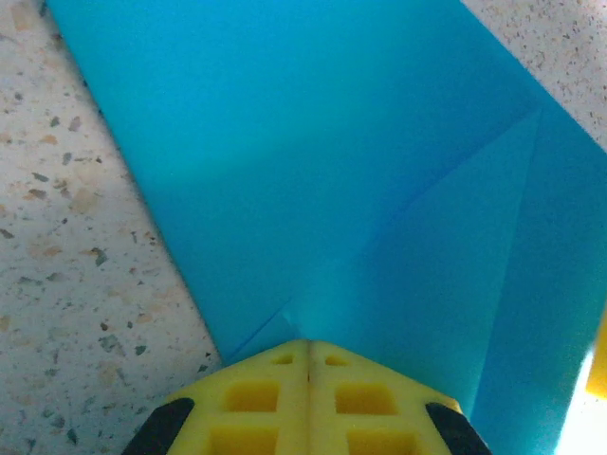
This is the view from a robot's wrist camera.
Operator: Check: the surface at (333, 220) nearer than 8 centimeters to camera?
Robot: No
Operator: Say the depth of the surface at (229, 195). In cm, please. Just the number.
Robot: 8.5
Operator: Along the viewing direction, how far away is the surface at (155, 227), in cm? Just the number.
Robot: 7.9
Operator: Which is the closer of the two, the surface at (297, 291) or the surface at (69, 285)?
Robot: surface at (69, 285)
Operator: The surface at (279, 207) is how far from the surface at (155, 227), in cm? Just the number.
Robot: 2.9
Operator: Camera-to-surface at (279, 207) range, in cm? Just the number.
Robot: 9.1
